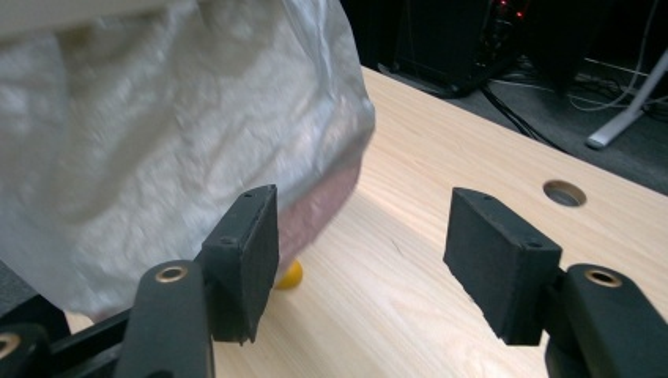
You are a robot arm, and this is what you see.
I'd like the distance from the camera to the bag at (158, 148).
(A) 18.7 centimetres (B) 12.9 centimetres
B
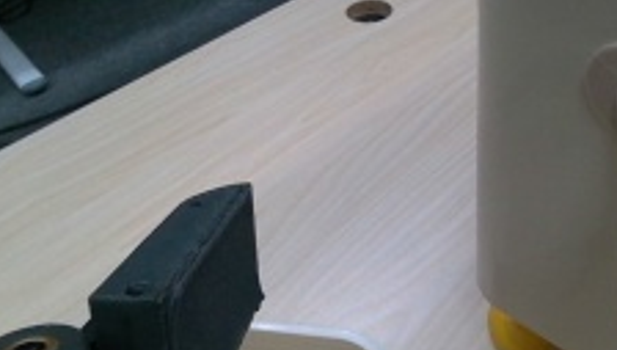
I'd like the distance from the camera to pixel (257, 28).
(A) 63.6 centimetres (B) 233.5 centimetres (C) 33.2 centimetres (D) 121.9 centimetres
A
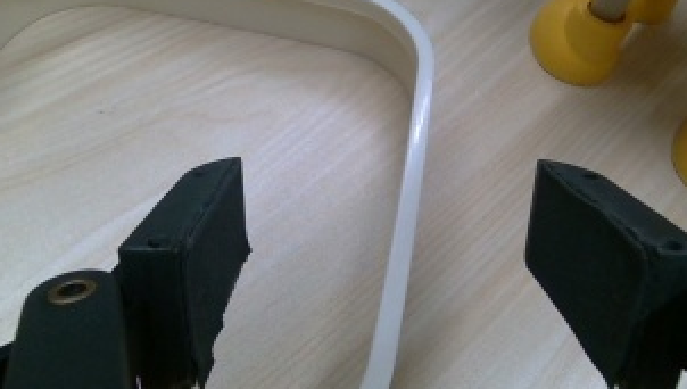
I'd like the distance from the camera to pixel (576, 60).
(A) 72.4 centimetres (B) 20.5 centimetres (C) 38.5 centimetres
B
